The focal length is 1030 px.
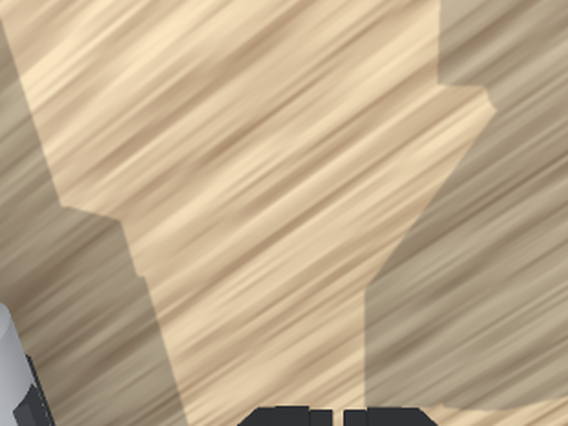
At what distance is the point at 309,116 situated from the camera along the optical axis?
0.10 metres

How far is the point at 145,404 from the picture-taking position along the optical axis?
4.44 inches

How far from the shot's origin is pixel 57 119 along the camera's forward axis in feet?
0.32

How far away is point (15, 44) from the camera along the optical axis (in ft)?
0.31

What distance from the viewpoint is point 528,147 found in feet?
0.32

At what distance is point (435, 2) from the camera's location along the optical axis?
0.09 metres

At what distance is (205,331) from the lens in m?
0.11

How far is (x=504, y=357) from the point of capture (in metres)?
0.11
